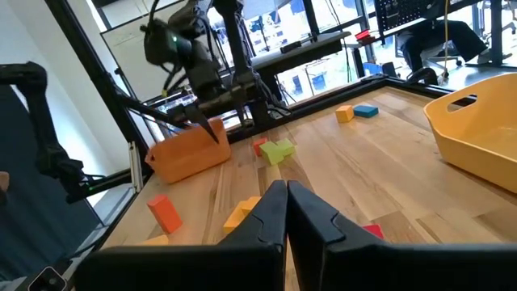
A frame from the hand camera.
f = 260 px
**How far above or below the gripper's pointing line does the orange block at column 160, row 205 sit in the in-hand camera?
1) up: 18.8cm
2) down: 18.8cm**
2) down: 18.8cm

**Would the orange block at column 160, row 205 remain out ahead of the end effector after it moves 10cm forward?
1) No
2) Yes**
2) Yes

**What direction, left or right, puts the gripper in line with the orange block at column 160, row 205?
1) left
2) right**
1) left

